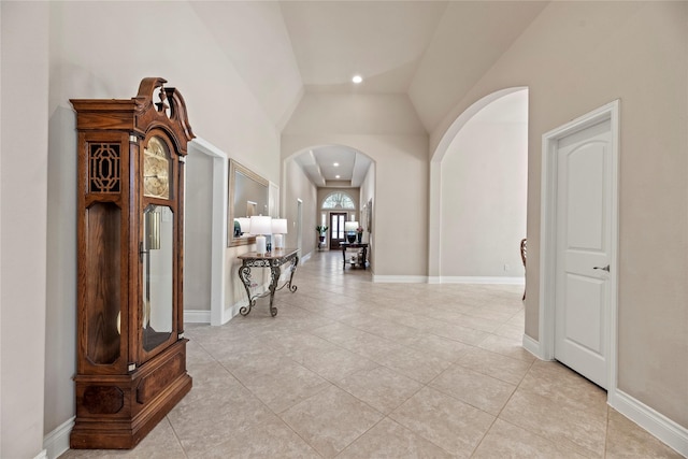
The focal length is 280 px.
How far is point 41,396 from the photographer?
1269 millimetres

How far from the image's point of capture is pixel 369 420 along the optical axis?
1.73 metres

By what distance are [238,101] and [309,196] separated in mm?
7911

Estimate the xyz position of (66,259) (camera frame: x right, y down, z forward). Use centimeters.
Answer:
(-146, 16, 147)

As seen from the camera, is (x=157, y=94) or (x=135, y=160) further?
(x=157, y=94)

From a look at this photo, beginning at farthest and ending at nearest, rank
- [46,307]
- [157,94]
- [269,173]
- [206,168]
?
1. [269,173]
2. [206,168]
3. [157,94]
4. [46,307]

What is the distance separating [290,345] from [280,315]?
105cm

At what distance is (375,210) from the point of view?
21.0ft

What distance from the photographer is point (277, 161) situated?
6031 millimetres

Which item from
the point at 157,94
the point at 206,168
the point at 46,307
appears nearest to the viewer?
the point at 46,307

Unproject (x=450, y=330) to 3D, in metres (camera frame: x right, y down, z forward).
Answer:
(1.28, 1.21, 3.36)

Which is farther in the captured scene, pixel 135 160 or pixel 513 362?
pixel 513 362

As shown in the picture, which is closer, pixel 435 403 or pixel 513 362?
pixel 435 403

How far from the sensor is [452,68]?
13.7 ft

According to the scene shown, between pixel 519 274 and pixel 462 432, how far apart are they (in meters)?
5.61

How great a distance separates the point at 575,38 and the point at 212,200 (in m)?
3.87

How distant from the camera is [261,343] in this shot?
2.91m

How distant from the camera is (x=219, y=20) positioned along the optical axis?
9.46 ft

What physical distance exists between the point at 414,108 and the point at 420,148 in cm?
87

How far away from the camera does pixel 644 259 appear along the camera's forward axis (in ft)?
5.75

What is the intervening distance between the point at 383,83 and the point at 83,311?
5448 mm

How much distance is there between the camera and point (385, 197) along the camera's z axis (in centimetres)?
629

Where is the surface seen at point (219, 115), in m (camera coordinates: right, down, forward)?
(-1.43, -1.32, 3.25)
